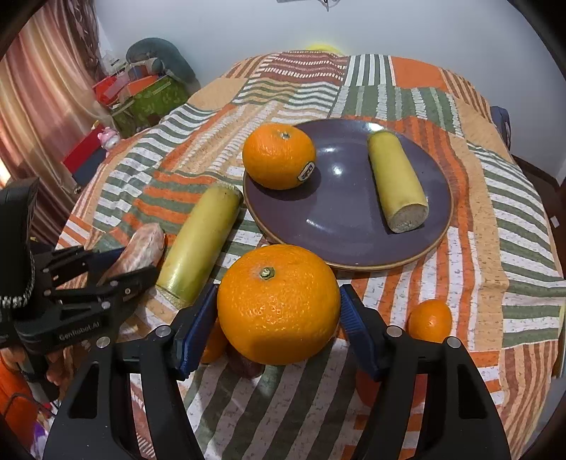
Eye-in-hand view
Query: The surface at (373, 192) and the surface at (191, 301): distance?
Result: 17.2 cm
Query: What's the distance from my viewpoint to the surface at (429, 328)?
Result: 9.9 cm
Query: Find the depth of the surface at (159, 128).
Result: 30.7 cm
Query: Given 8.8 cm, is the surface at (191, 301) nearer the camera than that? Write 1 for yes and 0 for no.
Result: 0
Query: How far away does the surface at (228, 363) sit from the point where this was shot?
Result: 12.2 cm
Query: From this vantage point, how far off is the surface at (373, 192)?
Result: 17.8 cm
